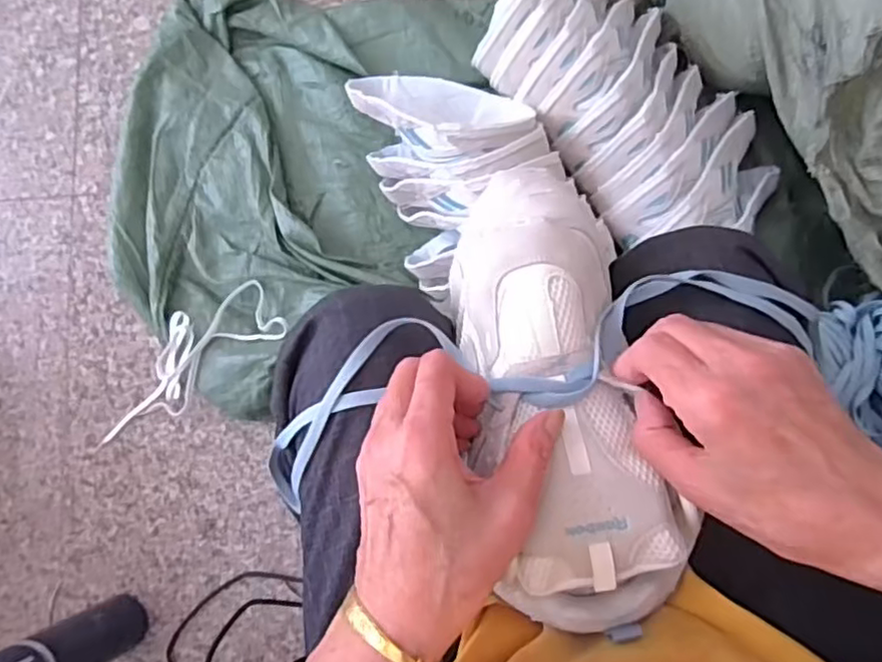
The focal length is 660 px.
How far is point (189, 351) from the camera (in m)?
0.811
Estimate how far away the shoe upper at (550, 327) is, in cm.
37.0
